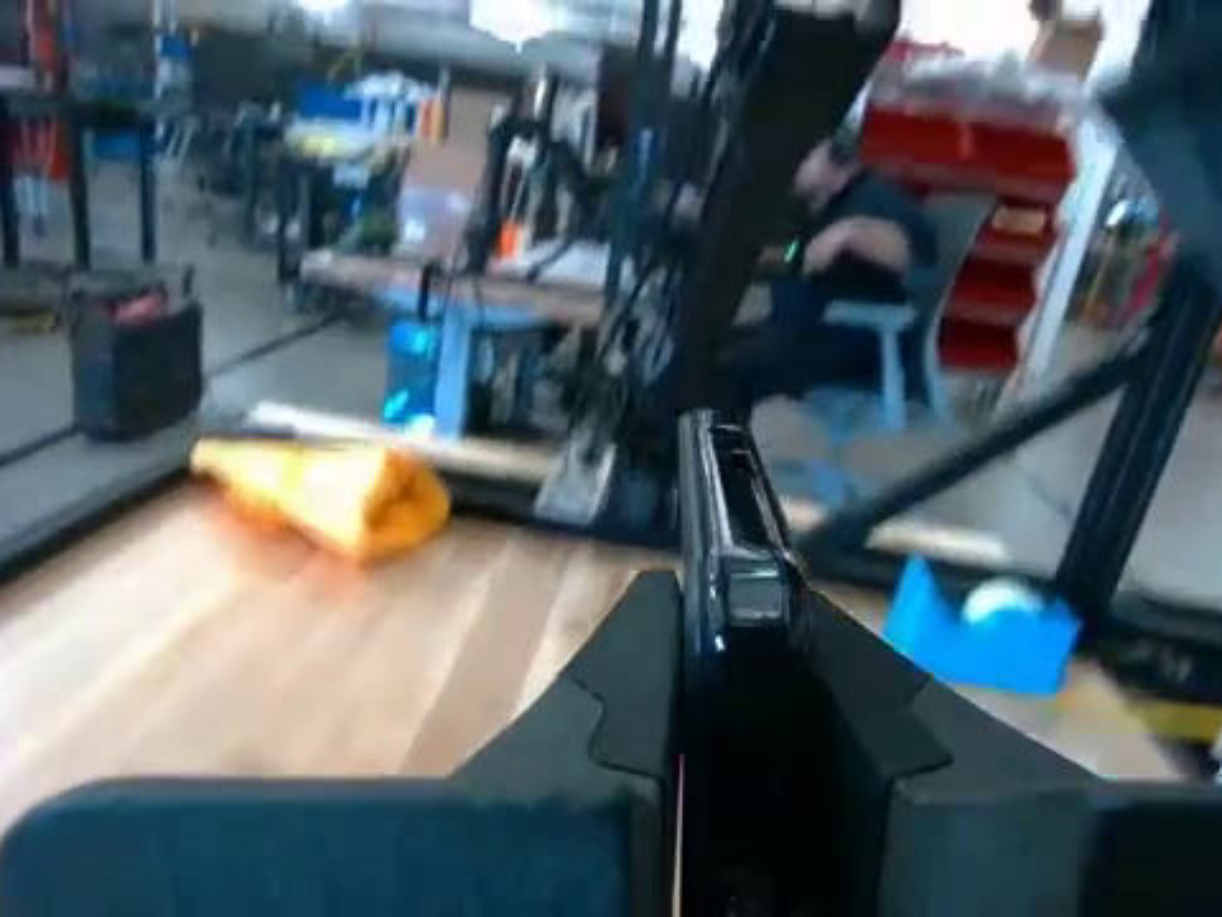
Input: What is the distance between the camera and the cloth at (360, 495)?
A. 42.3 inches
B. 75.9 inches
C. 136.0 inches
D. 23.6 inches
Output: D
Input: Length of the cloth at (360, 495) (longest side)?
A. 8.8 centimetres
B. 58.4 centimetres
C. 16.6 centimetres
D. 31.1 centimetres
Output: C
